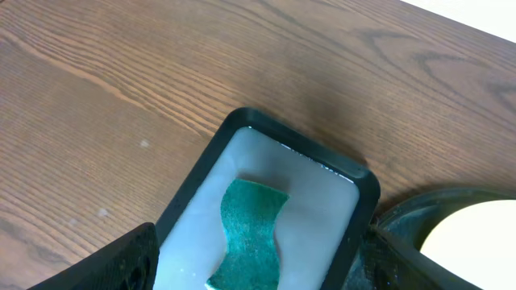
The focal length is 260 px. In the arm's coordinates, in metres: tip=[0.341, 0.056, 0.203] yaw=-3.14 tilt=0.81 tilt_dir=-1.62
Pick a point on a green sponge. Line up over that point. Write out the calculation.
Green sponge: at (247, 271)
Where the gripper would land: (249, 240)
Error right in the image ≈ 0.000 m
Error up in the image ≈ -0.028 m
Image right, in the arm's axes = (cos(yaw), sin(yaw)) = (cos(-3.14), sin(-3.14)) = (-1.000, -0.002)
Image up, in the arm's axes = (-sin(yaw), cos(yaw)) = (0.002, -1.000)
Move = error right * image right + error up * image up = 0.000 * (-1.000, -0.002) + (-0.028) * (0.002, -1.000) = (0.000, 0.028) m
New position = tip + move = (0.341, 0.056) + (0.000, 0.028) = (0.341, 0.084) m
Distance to move = sqrt(0.000^2 + 0.028^2) = 0.028 m
Lined up to begin with (within 0.02 m)? 0.028 >= 0.02, so no
